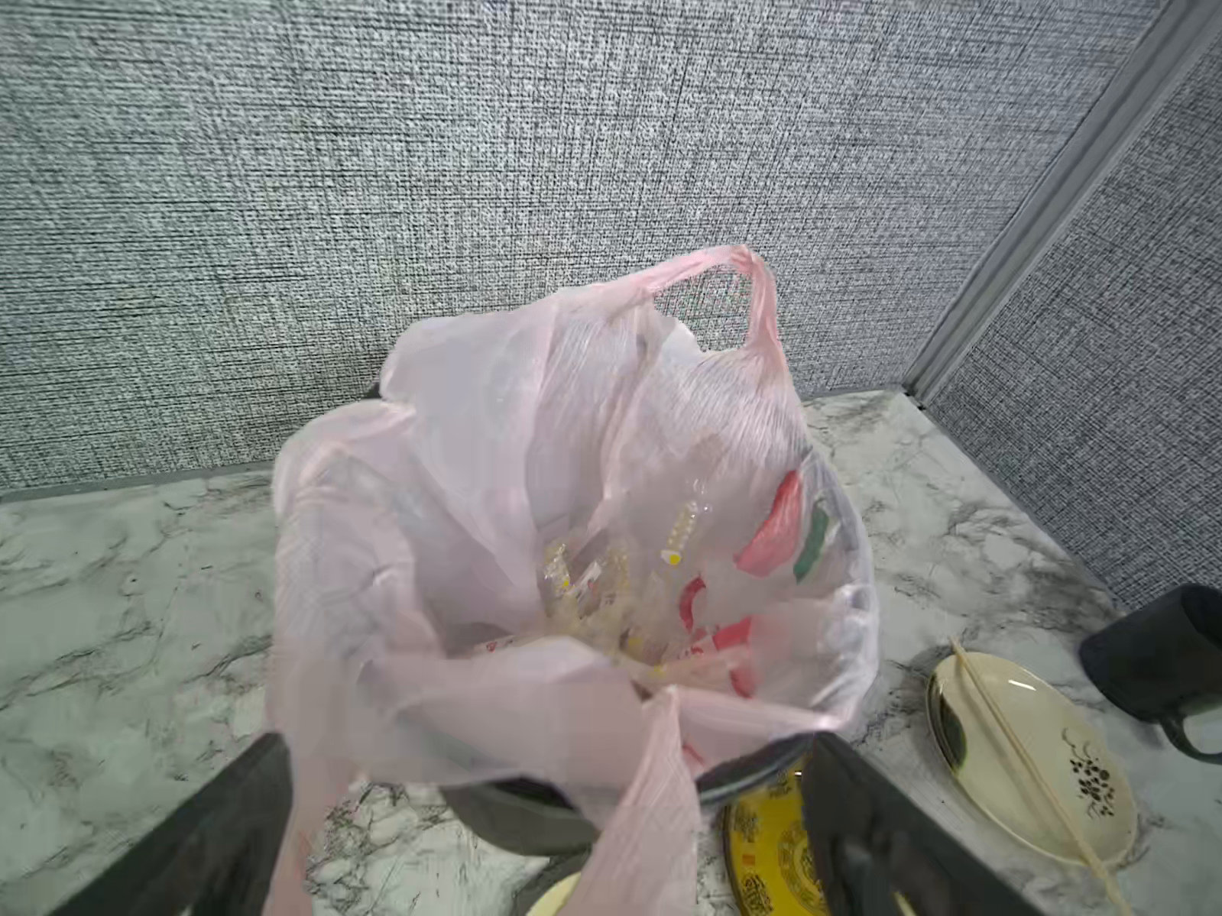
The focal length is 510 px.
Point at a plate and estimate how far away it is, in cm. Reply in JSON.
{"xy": [1067, 749], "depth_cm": 42.9}
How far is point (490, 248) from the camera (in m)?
0.499
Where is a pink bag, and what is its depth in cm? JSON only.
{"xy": [557, 417], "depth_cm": 30.9}
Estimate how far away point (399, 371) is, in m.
0.221
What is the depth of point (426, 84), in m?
0.397
